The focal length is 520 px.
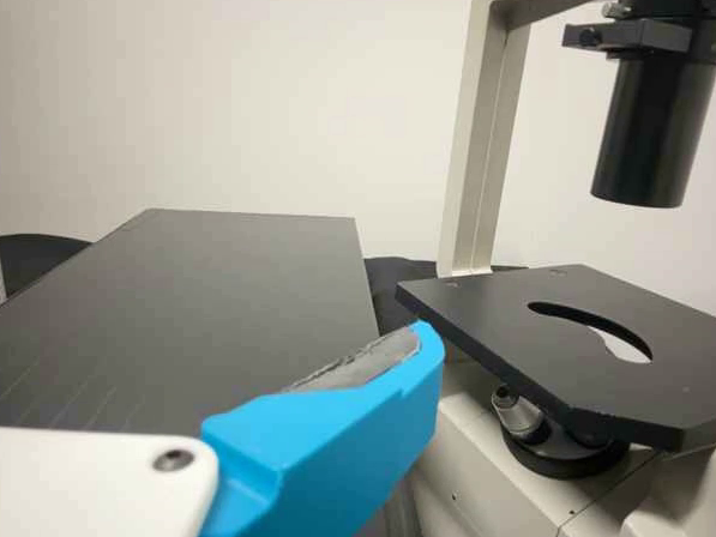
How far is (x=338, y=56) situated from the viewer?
918 millimetres

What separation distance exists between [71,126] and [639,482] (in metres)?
1.03

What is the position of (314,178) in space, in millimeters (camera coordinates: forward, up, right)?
(987, 171, -81)

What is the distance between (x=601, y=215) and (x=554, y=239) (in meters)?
0.10

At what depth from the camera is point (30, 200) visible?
3.342ft

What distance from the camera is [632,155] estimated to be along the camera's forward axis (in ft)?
0.89

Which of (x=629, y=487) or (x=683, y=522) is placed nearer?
(x=683, y=522)

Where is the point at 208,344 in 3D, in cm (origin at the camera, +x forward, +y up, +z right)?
(31.5, -4.6, -9.0)

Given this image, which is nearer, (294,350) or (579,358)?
(579,358)

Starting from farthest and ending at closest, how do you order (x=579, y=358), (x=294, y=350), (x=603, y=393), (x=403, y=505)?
(x=294, y=350) > (x=579, y=358) > (x=603, y=393) > (x=403, y=505)

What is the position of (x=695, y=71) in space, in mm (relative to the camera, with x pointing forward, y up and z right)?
(250, 95, 161)

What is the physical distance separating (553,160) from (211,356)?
33.17 inches

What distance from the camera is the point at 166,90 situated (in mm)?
945

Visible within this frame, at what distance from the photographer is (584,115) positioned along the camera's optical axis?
0.94 meters

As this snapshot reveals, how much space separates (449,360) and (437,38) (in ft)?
2.30

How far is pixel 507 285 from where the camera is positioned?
37.3 centimetres

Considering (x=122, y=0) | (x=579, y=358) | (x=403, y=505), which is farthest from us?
(x=122, y=0)

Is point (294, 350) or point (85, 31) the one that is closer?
point (294, 350)

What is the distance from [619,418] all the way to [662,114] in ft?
0.49

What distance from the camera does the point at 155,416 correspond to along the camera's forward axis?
0.25 metres

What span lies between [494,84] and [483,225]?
0.11m

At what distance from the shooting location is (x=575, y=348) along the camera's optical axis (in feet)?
0.93

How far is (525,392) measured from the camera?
0.25 m
